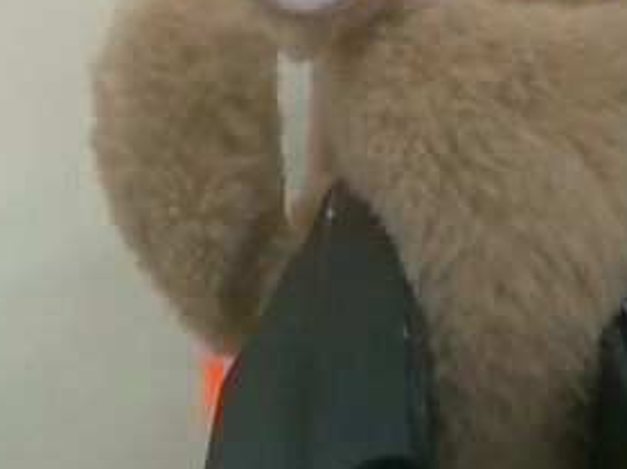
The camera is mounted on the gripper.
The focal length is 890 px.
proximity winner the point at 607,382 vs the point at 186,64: point at 607,382
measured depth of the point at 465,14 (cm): 7.5
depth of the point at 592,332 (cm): 6.4
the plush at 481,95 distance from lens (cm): 7.0
